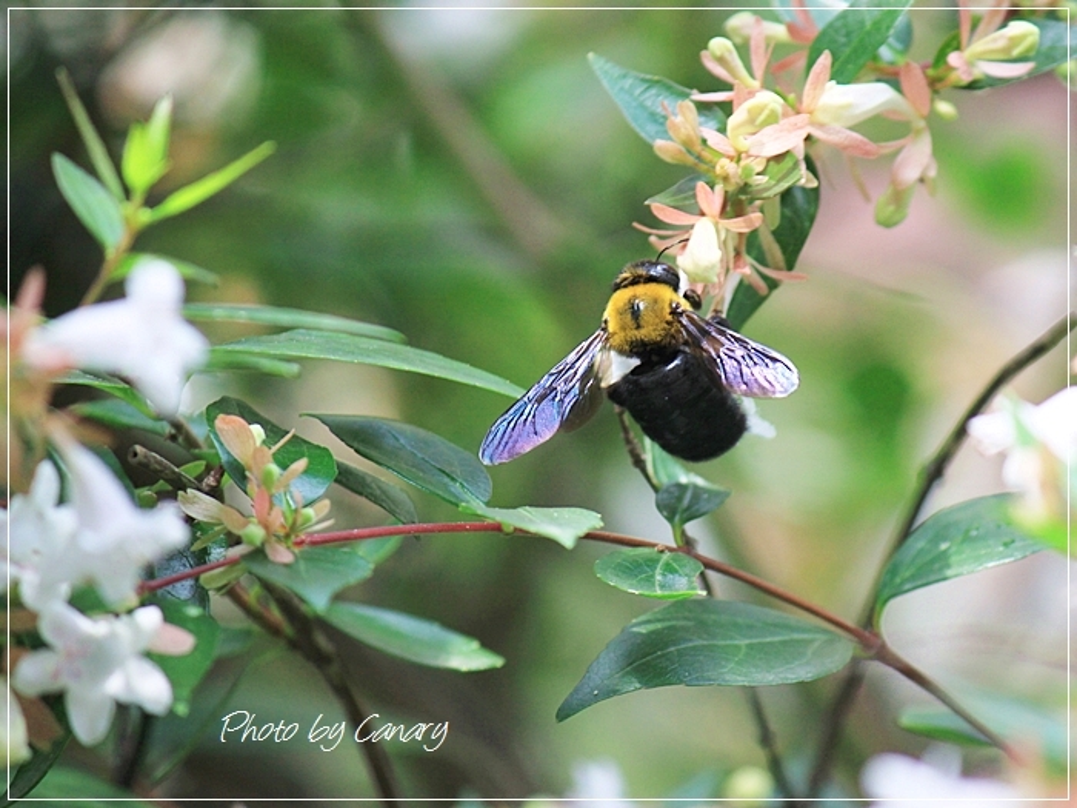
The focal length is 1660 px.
[request] How long do you think the carpenter bee is? Measure in millimeters.
[reply] 38
[request] Length of the green leaf at column 368, row 356 (longest side)? Measure in millimeters.
[reply] 34
[request] Identify the one closer to the camera: the green leaf at column 368, row 356 or the carpenter bee.
[reply] green leaf
